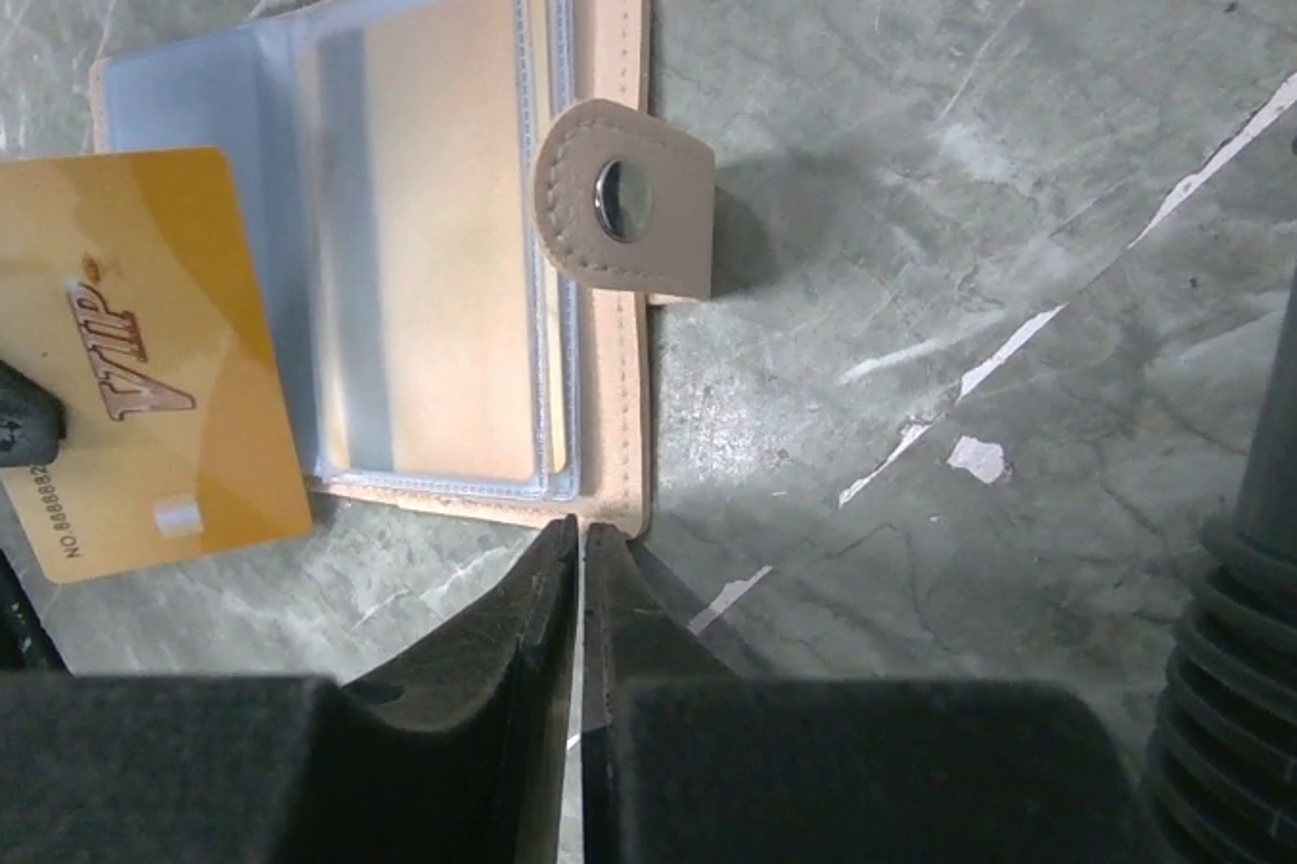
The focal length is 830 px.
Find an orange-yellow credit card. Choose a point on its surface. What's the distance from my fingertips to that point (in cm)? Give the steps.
Where the fingertips would meet: at (580, 541), depth ≈ 14.9 cm
Orange-yellow credit card: at (75, 257), depth ≈ 14.9 cm
Forward = object depth − fingertip depth = 14.9 − 14.9 = 0.0 cm
Right of the fingertips ≈ -9.2 cm
Down from the fingertips ≈ -5.1 cm
Distance = √(forward² + right² + down²) = √(0.0² + (-9.2)² + (-5.1)²) = 10.5 cm
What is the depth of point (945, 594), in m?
0.124
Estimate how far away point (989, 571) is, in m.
0.120
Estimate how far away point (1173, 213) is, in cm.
10.4
